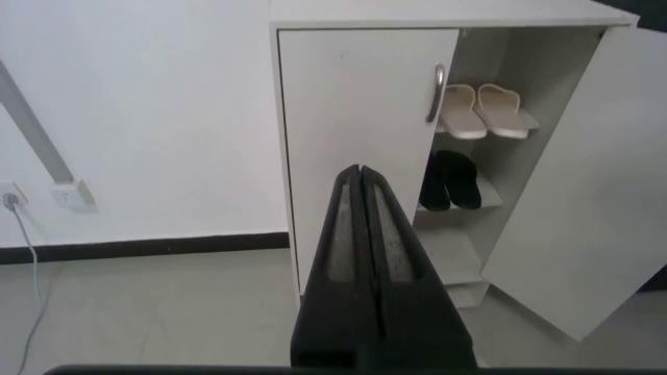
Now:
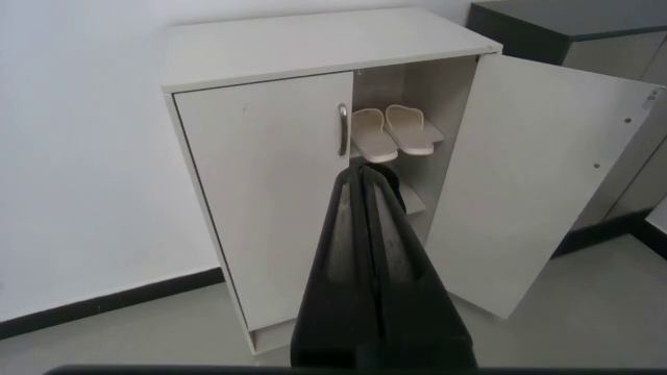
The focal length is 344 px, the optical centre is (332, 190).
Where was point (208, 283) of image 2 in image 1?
[267, 246]
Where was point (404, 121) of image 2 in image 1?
[496, 104]
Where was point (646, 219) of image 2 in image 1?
out of view
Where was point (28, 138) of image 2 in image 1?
[139, 78]
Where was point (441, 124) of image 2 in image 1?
[538, 111]
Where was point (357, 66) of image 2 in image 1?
[466, 24]
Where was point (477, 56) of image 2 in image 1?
[604, 29]
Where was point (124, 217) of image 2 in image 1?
[204, 166]
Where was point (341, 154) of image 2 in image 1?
[428, 121]
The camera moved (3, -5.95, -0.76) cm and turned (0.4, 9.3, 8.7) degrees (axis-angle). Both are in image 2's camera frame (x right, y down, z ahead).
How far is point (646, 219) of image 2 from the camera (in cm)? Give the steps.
Match in image 1: out of view, so can't triangulate
Depth by eye ~ 130.8 cm
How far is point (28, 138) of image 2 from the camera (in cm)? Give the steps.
Match in image 1: (139, 78)
Lens distortion: small
Without the rotation = (139, 78) rotated by (-0.4, -9.3, -8.7) degrees = (41, 106)
Parallax in y = 106 - 138 = -32 px
Pixels from centre = 106 - 190 = -84 px
Depth = (focal length * move down - pixels from centre * move ahead) / parallax = (344 * (-5.95) - (-84) * (-0.76)) / (-32) = (-2046.8 - 63.84) / (-32) = -2110.64 / (-32) = 66.0 cm
